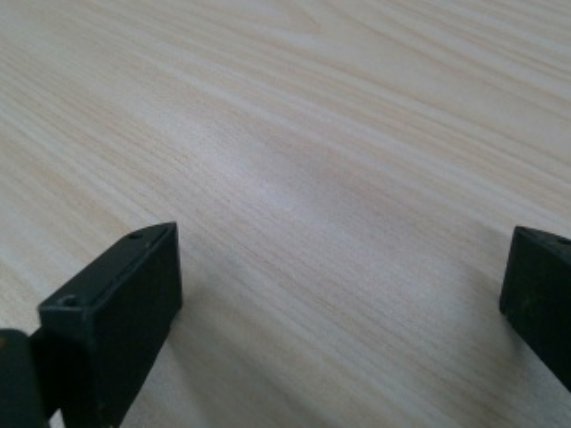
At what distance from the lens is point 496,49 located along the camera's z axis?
0.478 ft

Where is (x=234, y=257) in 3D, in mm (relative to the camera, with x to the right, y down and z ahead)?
(-14, 12, 109)

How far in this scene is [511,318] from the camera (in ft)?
0.308

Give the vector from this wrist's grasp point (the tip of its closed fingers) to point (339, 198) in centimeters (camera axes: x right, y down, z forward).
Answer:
(0.3, -1.1, 0.5)

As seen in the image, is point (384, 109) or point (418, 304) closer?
point (418, 304)

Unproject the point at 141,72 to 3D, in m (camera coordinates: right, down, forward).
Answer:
(-0.053, -0.053, 0.145)

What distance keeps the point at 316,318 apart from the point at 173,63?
108 millimetres

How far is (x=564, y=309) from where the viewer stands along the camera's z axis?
0.069m

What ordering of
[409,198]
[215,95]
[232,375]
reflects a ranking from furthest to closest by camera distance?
[215,95] → [409,198] → [232,375]

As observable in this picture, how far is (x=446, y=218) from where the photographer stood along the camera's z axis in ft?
0.368

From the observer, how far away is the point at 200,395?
0.093m

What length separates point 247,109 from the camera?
0.135 meters

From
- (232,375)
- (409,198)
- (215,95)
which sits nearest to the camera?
(232,375)

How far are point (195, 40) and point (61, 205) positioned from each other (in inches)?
3.17

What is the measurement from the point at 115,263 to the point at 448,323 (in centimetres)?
8.0

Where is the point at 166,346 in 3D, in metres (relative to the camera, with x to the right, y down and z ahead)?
(-0.030, 0.033, 0.099)

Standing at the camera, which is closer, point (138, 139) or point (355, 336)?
point (355, 336)

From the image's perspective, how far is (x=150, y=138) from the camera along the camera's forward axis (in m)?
0.130

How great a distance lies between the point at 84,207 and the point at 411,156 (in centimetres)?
10.2

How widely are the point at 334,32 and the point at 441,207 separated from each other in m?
0.084

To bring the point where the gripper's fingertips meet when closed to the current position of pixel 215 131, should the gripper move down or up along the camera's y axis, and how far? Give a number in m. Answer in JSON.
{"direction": "up", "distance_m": 0.034}

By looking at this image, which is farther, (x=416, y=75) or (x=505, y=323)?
(x=416, y=75)

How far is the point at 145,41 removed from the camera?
0.154 meters

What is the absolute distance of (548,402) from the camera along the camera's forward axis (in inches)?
3.49

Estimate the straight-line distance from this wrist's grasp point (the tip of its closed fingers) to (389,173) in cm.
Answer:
2.8

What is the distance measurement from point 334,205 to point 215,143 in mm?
45

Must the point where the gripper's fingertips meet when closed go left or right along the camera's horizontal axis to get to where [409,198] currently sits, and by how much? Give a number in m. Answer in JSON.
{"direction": "right", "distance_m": 0.024}
